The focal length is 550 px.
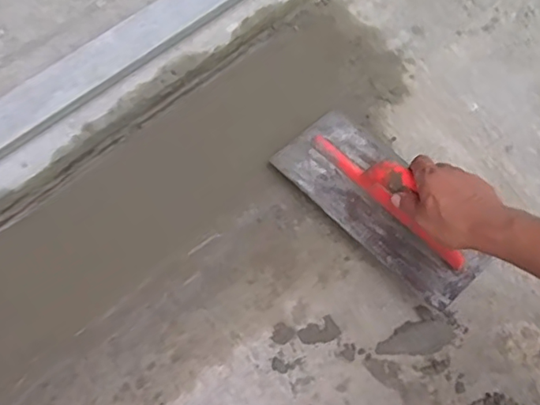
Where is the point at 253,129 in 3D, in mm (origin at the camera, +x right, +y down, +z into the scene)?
(-23, -102, 766)

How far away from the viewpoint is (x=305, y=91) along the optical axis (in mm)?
769

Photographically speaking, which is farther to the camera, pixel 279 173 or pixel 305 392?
pixel 279 173

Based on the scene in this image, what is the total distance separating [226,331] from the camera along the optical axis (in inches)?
24.96

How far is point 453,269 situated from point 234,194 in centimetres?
28.0

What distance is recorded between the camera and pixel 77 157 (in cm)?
69.0

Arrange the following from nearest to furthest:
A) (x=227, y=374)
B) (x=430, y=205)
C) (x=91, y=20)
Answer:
(x=430, y=205) < (x=227, y=374) < (x=91, y=20)

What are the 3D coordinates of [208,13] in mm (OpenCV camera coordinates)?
(-81, -248, 717)

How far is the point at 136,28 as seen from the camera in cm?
68.0

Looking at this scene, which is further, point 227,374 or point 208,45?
point 208,45

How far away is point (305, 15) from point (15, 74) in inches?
16.65

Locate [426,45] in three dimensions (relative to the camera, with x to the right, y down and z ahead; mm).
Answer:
(233, -233, 812)

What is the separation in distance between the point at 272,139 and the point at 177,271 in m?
0.22

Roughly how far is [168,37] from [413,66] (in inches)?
13.84

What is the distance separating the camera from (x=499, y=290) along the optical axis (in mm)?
670

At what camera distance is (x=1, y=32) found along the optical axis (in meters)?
0.66

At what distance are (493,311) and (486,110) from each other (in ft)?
0.94

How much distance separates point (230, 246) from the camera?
2.209 feet

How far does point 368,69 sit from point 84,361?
1.763 feet

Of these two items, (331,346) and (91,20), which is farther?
(91,20)

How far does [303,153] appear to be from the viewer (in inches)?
27.68

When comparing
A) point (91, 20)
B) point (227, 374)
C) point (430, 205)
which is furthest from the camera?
point (91, 20)
